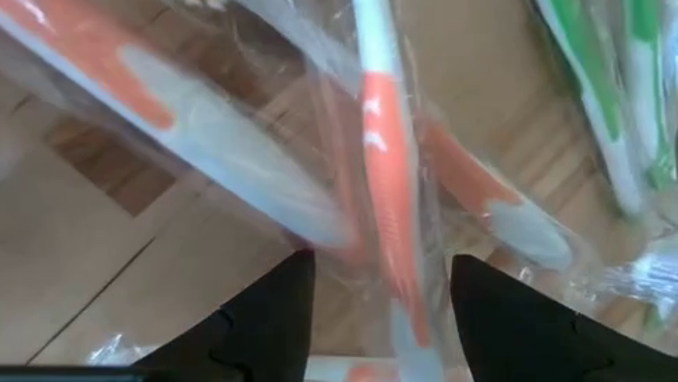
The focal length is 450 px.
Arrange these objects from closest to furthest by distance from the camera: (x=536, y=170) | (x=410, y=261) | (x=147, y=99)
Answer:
1. (x=147, y=99)
2. (x=410, y=261)
3. (x=536, y=170)

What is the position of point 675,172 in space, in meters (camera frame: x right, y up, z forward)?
(0.130, 0.007, 0.173)

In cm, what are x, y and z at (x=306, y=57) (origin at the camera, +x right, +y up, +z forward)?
(-0.6, 2.3, 7.9)

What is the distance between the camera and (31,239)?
71 millimetres

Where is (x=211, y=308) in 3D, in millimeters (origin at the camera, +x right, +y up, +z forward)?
(-26, -24, 92)

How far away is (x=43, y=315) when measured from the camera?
0.076m

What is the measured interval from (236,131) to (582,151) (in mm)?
117

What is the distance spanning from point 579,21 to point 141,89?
10.7 cm

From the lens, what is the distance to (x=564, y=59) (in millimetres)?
121

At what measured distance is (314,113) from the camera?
0.275ft

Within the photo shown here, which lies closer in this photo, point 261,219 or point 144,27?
point 144,27

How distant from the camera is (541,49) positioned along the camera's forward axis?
0.116 metres

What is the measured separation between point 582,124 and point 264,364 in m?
0.120

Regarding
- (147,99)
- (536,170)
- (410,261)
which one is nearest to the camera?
(147,99)

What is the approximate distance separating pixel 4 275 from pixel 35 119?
27 millimetres

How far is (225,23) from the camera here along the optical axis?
71mm

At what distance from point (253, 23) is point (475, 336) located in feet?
0.231

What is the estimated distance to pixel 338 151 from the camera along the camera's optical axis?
88 millimetres

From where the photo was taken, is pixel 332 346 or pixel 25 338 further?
pixel 332 346

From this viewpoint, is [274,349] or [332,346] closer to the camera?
[274,349]

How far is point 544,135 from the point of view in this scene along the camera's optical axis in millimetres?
131

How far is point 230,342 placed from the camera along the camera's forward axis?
0.210ft

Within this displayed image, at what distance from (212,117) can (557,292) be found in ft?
0.477
